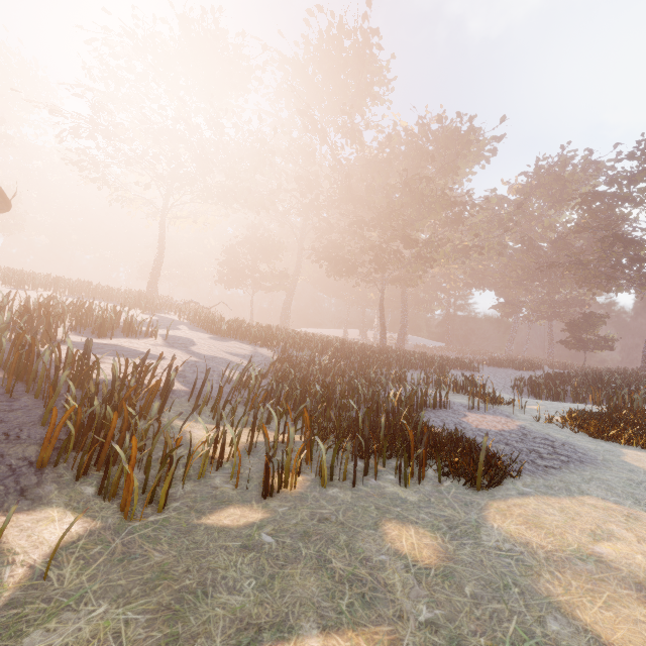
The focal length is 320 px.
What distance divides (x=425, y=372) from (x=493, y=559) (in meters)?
16.5

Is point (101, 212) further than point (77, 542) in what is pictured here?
Yes

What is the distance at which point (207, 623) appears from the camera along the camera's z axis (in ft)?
9.64

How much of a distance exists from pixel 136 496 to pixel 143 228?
66.5 metres

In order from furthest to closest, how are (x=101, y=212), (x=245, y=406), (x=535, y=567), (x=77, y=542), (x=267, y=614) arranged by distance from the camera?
1. (x=101, y=212)
2. (x=245, y=406)
3. (x=535, y=567)
4. (x=77, y=542)
5. (x=267, y=614)

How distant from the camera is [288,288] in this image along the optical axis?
44.8 meters

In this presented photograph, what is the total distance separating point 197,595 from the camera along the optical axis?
10.6ft

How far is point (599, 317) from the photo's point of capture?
41312mm

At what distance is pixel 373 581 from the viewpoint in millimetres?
3594

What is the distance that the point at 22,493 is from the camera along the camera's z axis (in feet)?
13.3

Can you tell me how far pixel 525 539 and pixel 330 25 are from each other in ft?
169

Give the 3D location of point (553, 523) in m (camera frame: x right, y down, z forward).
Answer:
(3.56, 3.09, 4.98)

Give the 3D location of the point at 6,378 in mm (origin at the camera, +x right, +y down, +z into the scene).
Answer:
(-6693, 1164, 6832)

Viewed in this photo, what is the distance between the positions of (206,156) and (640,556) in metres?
29.1

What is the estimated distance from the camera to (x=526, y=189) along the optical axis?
171ft

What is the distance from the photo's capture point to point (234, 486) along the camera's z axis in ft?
17.8

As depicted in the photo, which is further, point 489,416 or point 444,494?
point 489,416

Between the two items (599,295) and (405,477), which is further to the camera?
(599,295)

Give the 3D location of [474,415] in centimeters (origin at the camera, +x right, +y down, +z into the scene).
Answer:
(581, 353, 1234)

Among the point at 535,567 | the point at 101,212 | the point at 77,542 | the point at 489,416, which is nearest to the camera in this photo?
the point at 77,542

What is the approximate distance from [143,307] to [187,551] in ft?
72.9

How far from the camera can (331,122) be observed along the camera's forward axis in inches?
1711

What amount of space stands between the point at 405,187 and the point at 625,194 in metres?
23.4
